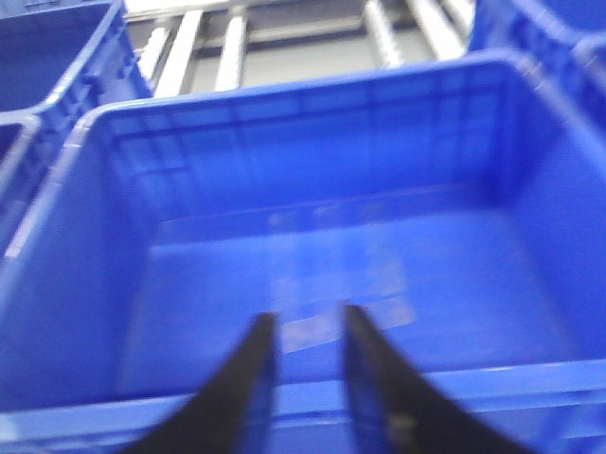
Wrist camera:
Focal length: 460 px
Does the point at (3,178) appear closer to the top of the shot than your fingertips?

yes

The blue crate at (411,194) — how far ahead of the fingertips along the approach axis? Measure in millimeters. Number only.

403

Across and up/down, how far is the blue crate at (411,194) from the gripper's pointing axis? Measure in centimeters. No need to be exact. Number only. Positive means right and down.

12, 9

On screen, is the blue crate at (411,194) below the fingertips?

no

